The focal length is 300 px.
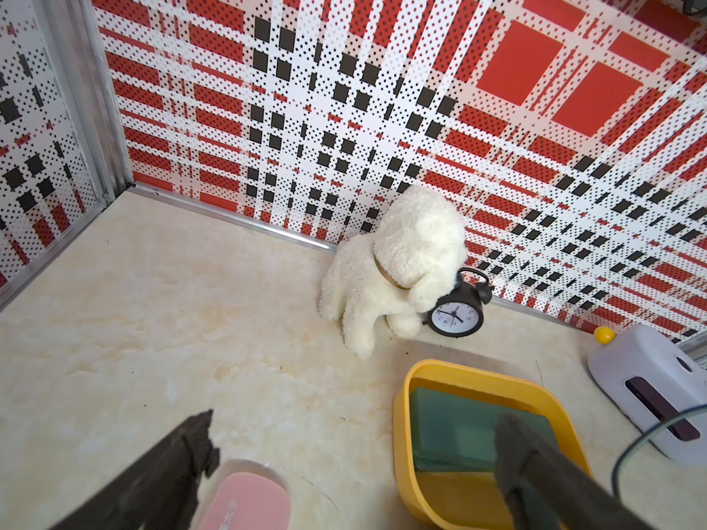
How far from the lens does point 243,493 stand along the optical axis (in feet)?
0.94

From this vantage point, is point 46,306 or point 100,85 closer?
point 46,306

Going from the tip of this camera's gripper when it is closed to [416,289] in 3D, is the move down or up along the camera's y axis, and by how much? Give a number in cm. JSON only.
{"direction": "up", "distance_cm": 2.4}

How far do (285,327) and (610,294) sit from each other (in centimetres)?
66.5

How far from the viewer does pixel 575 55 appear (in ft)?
1.15

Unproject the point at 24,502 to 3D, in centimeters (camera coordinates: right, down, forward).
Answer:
(-27.6, 18.7, 24.8)

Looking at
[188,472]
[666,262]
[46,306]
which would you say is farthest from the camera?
[666,262]

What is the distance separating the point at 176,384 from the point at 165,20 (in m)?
0.41

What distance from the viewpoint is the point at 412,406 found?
14.19 inches

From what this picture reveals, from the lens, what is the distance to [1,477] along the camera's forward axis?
253mm

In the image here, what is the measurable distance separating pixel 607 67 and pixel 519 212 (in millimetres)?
212

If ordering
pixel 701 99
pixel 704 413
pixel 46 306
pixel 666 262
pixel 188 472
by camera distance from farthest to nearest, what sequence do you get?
1. pixel 666 262
2. pixel 704 413
3. pixel 701 99
4. pixel 46 306
5. pixel 188 472

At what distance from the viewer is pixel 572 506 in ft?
0.21

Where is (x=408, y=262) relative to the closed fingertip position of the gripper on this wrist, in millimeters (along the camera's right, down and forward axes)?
(61, -52, 236)

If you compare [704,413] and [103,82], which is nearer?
[103,82]

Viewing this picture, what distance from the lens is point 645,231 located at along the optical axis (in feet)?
1.69

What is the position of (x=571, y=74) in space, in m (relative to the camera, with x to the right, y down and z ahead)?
(0.266, -0.218, 0.365)

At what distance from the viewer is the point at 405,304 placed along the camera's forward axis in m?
0.40

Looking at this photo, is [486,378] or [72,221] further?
[72,221]

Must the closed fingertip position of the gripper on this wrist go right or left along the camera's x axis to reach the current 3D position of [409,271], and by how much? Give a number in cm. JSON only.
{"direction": "right", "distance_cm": 6.4}

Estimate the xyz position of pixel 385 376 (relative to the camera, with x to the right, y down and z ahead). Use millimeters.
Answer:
(46, 148, 427)

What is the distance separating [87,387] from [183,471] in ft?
1.08

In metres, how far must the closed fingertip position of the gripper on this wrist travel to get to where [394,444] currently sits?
0.31

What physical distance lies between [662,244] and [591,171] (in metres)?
0.22

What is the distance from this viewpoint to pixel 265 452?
325 millimetres

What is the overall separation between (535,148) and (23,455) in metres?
0.67

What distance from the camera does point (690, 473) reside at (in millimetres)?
492
